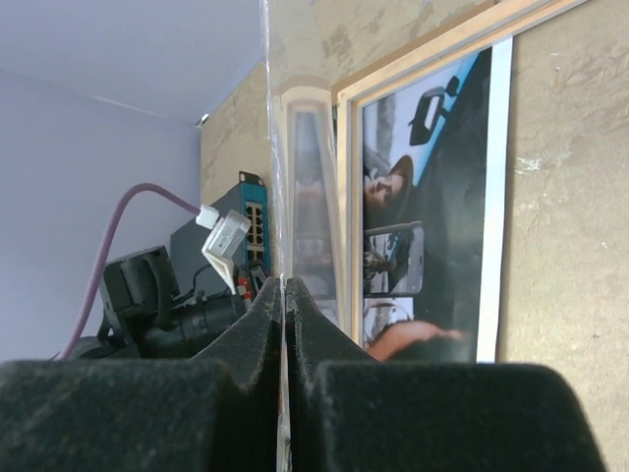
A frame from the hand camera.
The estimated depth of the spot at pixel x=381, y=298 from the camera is 16.8 in.
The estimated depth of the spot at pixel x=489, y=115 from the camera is 14.2 in.
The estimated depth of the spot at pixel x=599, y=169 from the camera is 11.7 in.
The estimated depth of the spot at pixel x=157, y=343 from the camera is 15.1 in.
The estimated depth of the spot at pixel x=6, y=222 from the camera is 26.3 in.
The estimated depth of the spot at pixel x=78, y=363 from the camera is 1.3 in.
